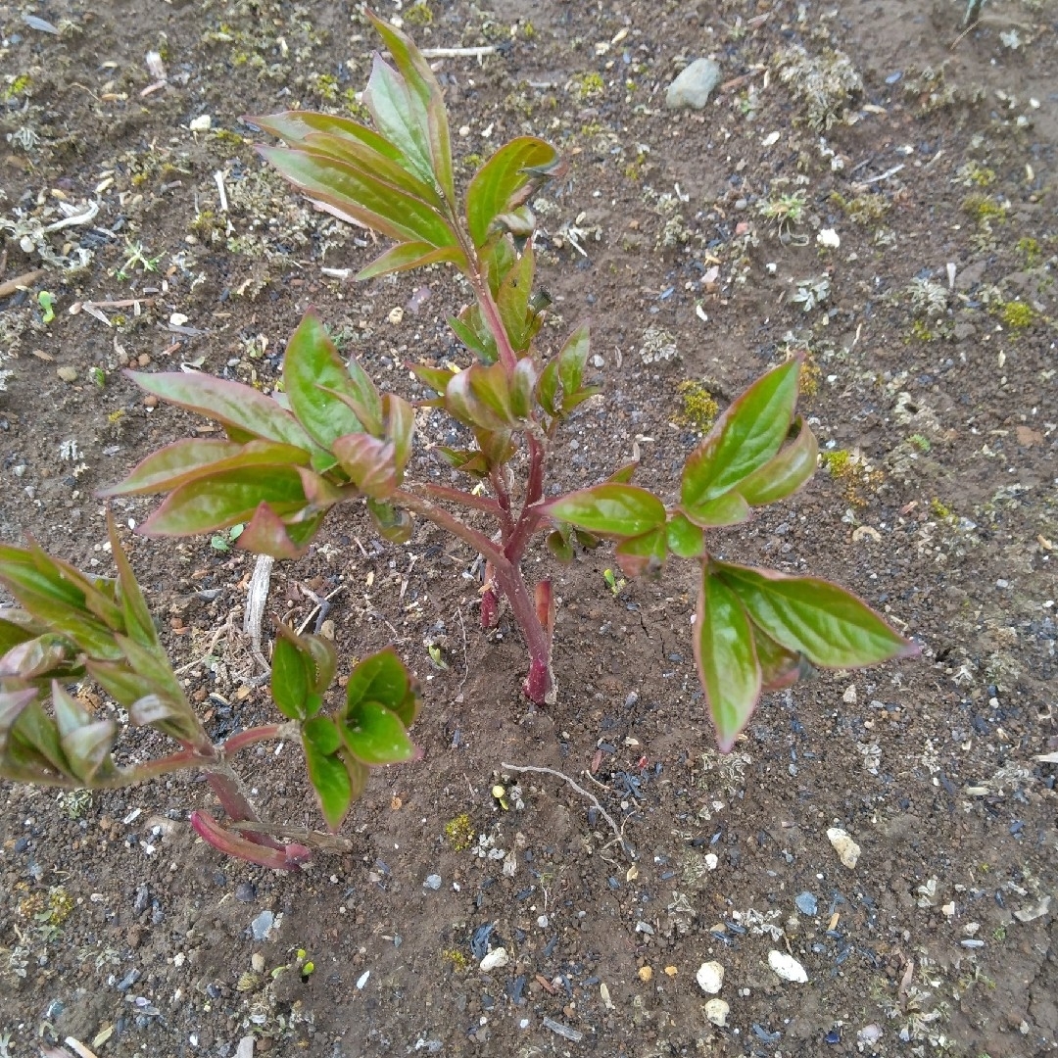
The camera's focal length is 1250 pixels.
[request] Say the depth of the green leaf at (814, 618). Roughly is fine.
[reply] 0.42 m or so.
[request] Camera distance of the reddish green leaf at (200, 462)? Roughly is fine.
[reply] About 0.42 m from the camera.
[request] Give an estimate of the distance between the green leaf at (814, 618) and the plant stem at (448, 523). Roughly is fine.
[reply] About 0.14 m.
[request] Distance of the spot at pixel (806, 883) relative to the reddish green leaf at (200, 462)? Roughly is fine.
[reply] 0.35 m
[request] Is it the spot at pixel (930, 893) or the plant stem at (448, 523) that's farther from the camera?
[reply] The spot at pixel (930, 893) is deeper.
